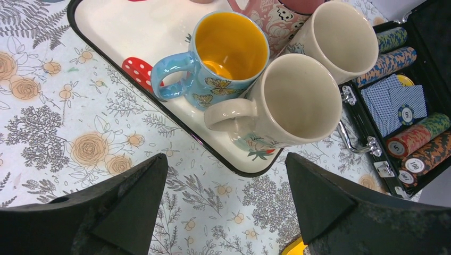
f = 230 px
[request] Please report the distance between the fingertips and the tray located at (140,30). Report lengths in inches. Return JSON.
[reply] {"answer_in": 10.9}
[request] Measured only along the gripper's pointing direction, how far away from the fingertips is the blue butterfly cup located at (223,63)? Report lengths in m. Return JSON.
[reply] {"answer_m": 0.212}
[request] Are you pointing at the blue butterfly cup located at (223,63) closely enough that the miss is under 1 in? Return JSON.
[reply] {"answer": false}
